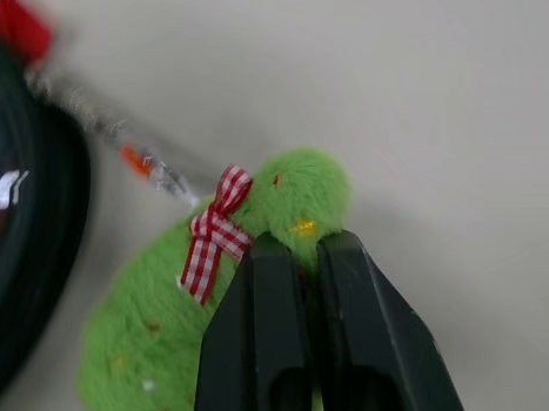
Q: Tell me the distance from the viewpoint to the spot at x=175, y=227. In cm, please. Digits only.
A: 10.5
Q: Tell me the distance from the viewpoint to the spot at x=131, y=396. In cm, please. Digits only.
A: 9.2
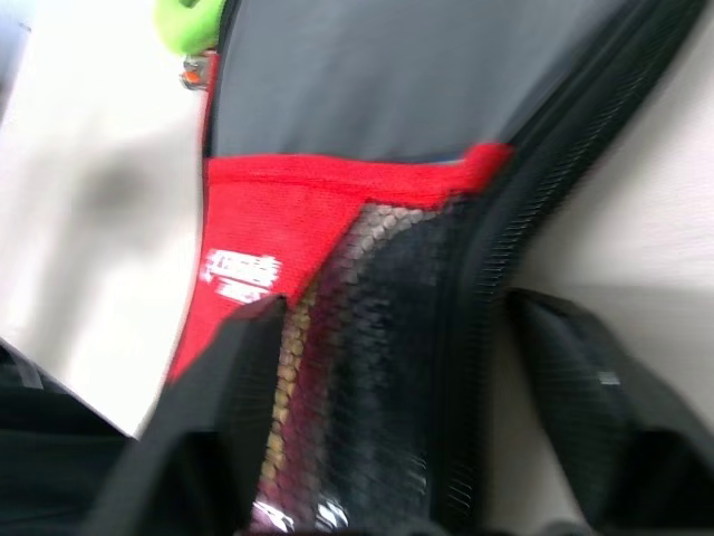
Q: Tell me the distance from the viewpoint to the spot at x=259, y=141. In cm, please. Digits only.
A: 15.2
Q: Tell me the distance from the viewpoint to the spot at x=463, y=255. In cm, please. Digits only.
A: 8.9
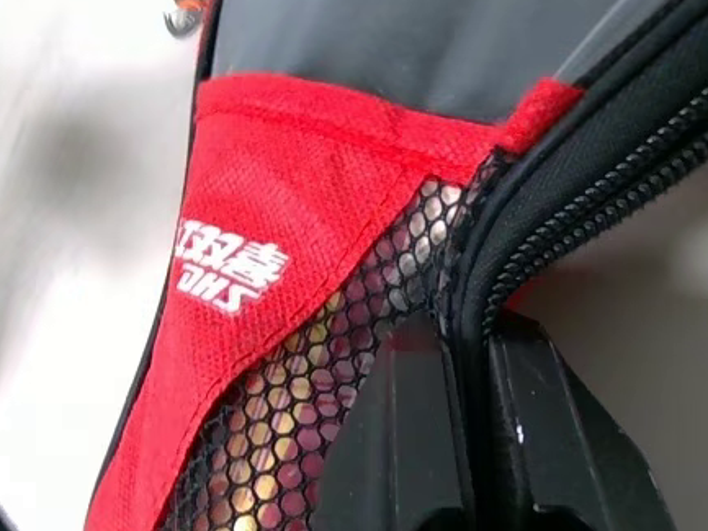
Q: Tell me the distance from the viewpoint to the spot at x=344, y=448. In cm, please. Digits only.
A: 6.8
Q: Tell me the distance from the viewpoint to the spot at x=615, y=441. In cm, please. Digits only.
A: 6.5
